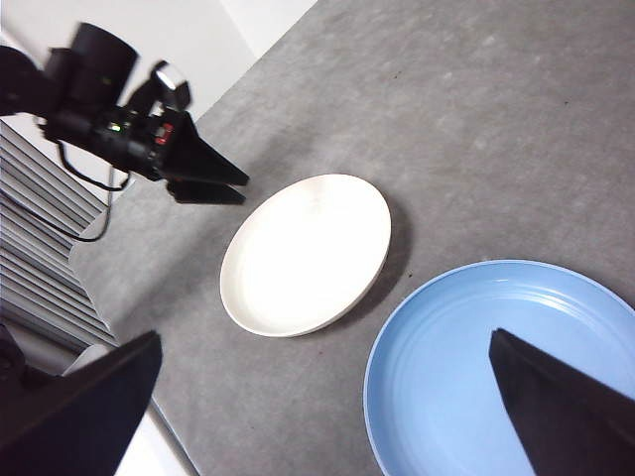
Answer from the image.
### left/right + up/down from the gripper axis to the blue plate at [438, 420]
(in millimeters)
right by 81, down by 171

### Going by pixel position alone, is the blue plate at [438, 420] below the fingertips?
yes

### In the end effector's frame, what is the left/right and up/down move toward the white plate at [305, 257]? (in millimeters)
left by 22, down by 122

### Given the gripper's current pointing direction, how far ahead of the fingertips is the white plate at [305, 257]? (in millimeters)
335

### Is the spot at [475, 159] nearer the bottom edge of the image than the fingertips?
no

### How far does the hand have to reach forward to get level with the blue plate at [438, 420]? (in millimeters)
152

